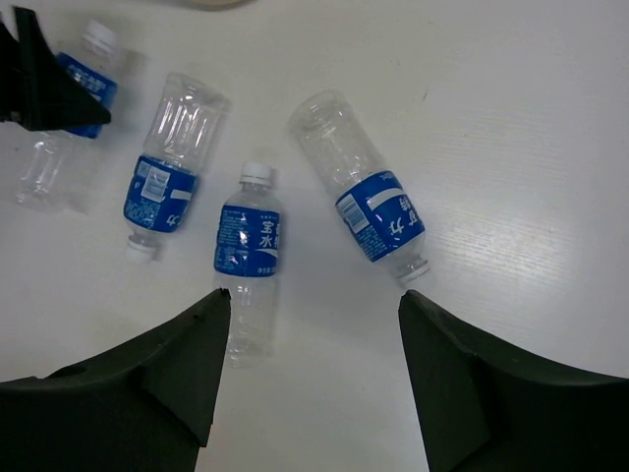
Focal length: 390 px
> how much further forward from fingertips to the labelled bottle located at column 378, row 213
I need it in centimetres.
That'd be 15.9 cm.
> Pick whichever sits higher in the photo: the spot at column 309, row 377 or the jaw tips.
In the photo, the jaw tips appear higher than the spot at column 309, row 377.
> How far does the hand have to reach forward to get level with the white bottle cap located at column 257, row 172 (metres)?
About 0.229 m, forward only.
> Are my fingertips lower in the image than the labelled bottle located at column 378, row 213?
Yes.
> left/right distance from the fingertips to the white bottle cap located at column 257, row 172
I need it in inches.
From here, 2.4 in to the left.
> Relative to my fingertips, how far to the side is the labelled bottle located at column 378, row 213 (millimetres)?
I'd say 55 mm to the right.
